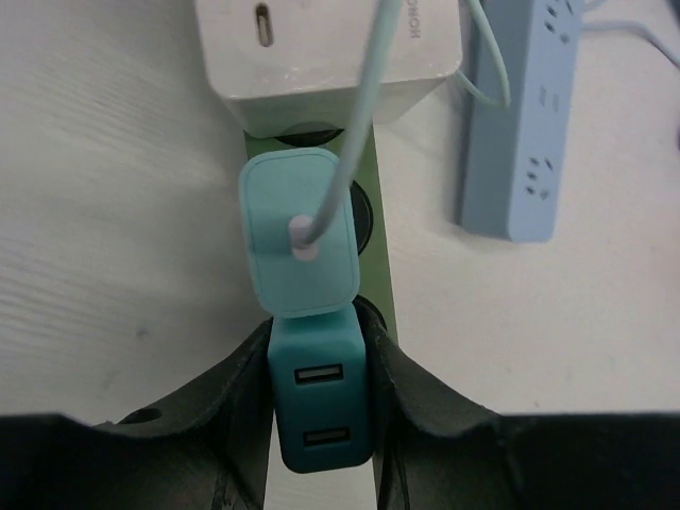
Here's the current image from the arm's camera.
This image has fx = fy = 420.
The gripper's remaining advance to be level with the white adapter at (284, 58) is 0.015 m.
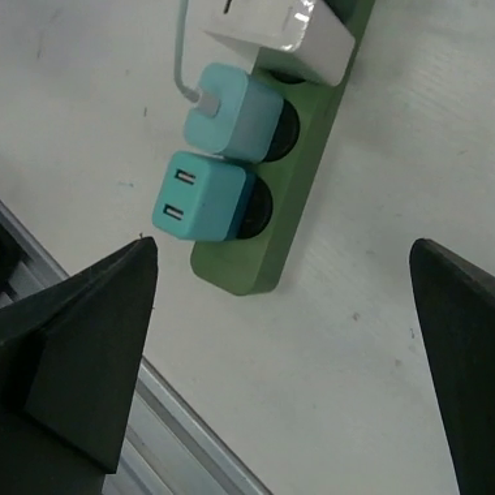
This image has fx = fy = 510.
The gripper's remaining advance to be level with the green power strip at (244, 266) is 0.065 m.
